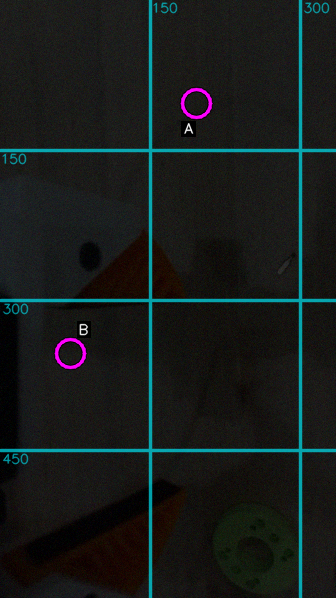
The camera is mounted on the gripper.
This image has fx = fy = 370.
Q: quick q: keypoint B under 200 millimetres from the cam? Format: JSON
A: {"result": false}
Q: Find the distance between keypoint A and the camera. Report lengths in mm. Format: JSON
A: {"result_mm": 363}
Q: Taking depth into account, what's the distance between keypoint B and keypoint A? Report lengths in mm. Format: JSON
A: {"result_mm": 296}
